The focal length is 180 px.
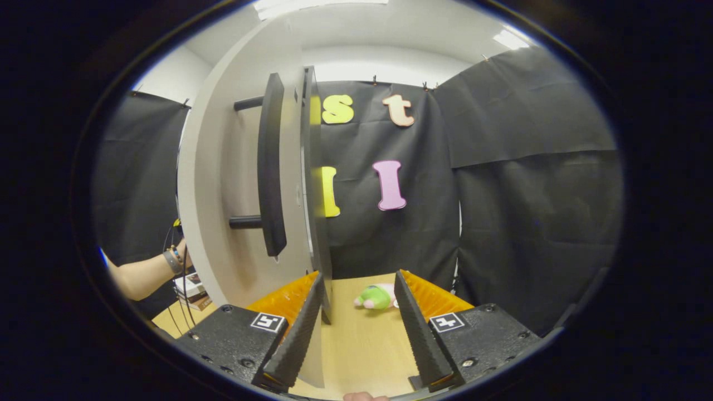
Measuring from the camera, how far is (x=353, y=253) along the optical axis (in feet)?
3.204

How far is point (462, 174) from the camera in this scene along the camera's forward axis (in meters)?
0.951

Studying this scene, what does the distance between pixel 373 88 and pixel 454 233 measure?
126.3cm

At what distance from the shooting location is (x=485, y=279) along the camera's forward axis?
2.557ft

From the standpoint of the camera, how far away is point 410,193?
3.283 feet

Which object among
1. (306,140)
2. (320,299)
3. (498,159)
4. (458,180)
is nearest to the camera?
(320,299)

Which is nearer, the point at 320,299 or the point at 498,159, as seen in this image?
the point at 320,299

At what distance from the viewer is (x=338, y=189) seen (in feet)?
3.179

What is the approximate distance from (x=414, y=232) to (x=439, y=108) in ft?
3.288

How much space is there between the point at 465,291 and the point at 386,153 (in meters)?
1.160

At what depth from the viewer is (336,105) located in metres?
0.972

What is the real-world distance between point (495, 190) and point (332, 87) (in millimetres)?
1275

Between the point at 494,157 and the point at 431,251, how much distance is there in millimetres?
738

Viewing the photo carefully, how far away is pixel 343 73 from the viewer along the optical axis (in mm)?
1028

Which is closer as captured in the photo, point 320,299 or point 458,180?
point 320,299

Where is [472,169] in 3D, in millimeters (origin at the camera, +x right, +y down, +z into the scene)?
(673, -233, 868)

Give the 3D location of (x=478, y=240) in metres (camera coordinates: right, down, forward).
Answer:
(0.721, 0.245, 0.869)

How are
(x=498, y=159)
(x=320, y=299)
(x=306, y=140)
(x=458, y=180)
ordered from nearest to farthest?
(x=320, y=299)
(x=306, y=140)
(x=498, y=159)
(x=458, y=180)

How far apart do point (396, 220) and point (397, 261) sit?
0.287 m

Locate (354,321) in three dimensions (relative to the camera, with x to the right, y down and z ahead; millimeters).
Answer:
(-10, 473, 512)

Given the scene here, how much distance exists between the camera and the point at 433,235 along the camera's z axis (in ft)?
3.316

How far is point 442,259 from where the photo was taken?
1019 mm
